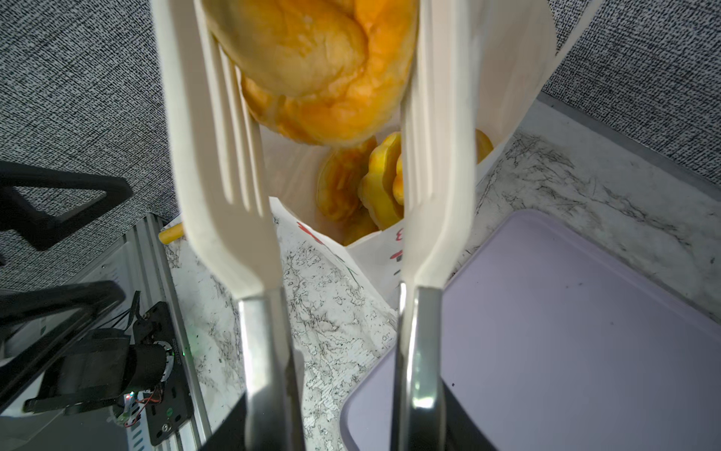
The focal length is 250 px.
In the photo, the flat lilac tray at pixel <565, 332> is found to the right of the gripper.
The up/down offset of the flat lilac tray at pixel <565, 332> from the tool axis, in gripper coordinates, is 6.1 inches down.
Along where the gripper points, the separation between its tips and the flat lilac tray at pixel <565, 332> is 5.9 inches.
